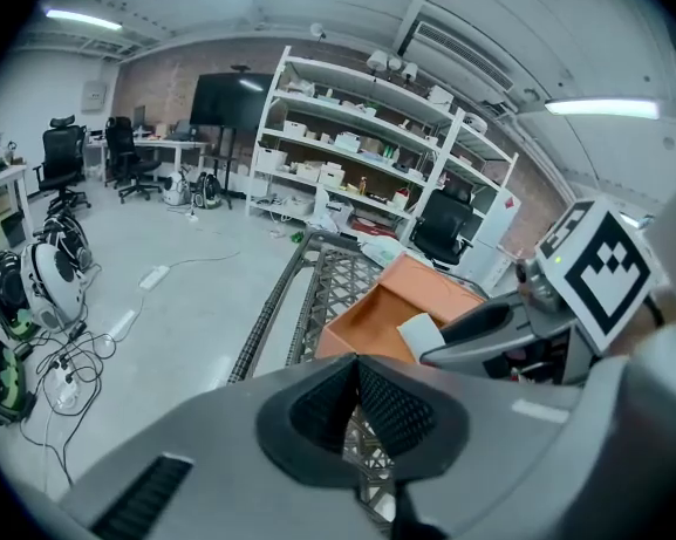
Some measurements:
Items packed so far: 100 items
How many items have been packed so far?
100 items
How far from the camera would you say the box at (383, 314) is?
~0.25 meters.
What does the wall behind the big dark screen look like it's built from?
It seems to be made of brick.
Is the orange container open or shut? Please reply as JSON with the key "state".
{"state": "open"}
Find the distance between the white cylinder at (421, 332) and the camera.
~0.15 meters.
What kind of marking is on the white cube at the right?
A black-and-white square fiducial pattern
